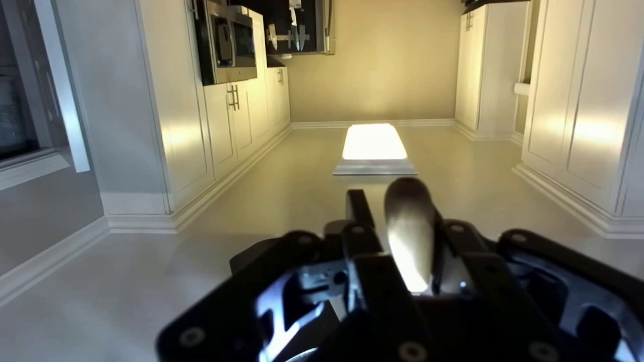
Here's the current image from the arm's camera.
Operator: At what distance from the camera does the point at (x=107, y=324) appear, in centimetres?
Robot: 107.4 centimetres
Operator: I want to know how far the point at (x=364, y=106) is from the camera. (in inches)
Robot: 165.2 inches
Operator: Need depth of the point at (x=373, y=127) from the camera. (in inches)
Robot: 143.6 inches
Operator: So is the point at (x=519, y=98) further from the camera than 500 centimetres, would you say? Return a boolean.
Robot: false
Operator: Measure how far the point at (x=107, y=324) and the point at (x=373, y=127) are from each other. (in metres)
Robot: 2.959 metres
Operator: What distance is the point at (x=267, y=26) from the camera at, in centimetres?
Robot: 341.9 centimetres
